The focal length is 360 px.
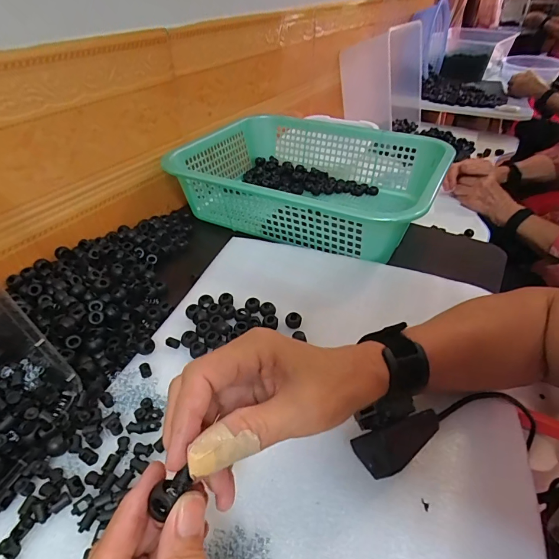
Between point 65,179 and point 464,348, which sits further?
point 65,179

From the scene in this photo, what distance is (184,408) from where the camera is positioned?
18.4cm

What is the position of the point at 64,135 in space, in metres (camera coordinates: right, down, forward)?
(-0.259, -0.173, 0.438)

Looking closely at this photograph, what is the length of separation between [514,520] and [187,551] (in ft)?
0.817

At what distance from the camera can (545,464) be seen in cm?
103.9

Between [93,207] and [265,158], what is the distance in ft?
1.182

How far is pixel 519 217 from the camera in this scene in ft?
2.461

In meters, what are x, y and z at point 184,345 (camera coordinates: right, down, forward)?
(-0.099, 0.068, 0.377)

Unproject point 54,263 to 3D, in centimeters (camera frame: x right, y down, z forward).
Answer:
(-28.6, -2.1, 46.2)

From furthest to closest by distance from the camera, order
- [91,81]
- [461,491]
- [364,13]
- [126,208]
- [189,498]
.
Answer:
[364,13], [126,208], [91,81], [461,491], [189,498]

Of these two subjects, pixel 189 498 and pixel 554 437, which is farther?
pixel 554 437

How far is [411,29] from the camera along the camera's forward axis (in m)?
1.036

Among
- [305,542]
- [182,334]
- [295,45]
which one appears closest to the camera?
[305,542]

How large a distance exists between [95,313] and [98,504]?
0.611 feet

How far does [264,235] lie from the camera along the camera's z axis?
534 mm

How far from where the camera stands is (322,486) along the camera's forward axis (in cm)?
27.2

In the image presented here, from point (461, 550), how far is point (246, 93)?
0.764 metres

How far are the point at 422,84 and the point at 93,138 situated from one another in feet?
4.521

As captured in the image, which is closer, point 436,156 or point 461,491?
point 461,491

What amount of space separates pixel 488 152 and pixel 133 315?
1.125 m

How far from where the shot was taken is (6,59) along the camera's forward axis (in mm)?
364

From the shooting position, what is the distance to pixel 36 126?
409 millimetres

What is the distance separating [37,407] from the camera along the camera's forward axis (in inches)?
11.84
